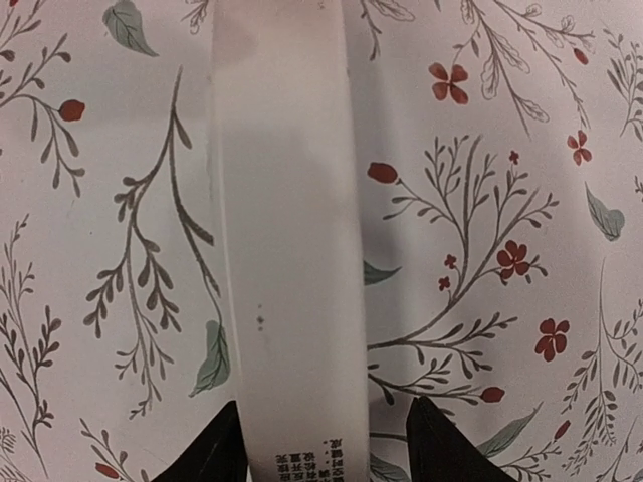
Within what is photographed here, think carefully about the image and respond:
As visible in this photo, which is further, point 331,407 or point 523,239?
point 523,239

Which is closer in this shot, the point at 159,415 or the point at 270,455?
the point at 270,455

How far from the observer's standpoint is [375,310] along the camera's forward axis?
0.095m

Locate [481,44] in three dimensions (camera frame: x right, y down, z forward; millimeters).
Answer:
(51, -63, 91)

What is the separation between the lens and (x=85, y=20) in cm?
8.2

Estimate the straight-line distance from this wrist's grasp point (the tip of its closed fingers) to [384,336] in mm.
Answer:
30

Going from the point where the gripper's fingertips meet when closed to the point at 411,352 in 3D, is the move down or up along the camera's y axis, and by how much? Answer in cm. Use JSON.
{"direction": "up", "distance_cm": 1.9}

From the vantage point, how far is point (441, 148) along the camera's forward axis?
3.63 inches

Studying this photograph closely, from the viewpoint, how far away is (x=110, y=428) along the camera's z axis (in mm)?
93

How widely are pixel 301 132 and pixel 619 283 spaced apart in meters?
0.132

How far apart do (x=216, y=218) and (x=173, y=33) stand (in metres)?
0.068

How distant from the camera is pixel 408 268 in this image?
94 millimetres

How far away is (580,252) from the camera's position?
0.320 ft

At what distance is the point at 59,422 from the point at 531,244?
18.2 cm

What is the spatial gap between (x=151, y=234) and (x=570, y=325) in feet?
0.467

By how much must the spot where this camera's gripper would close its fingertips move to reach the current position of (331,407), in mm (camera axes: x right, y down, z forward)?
(0, -18, -27)

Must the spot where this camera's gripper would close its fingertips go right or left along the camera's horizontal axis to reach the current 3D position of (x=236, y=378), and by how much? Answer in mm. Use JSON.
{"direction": "left", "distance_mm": 19}

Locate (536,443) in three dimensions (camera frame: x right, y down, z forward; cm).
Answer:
(8.6, 8.2, 10.3)

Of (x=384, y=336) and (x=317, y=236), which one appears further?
(x=384, y=336)

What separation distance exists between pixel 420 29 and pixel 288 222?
76 millimetres

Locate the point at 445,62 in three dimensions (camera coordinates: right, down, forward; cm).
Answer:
(3.7, -5.4, 9.0)

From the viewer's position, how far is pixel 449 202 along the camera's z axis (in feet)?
0.307

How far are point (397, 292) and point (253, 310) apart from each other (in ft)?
0.151

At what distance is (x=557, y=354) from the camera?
0.100 meters

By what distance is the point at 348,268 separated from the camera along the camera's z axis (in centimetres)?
6.5
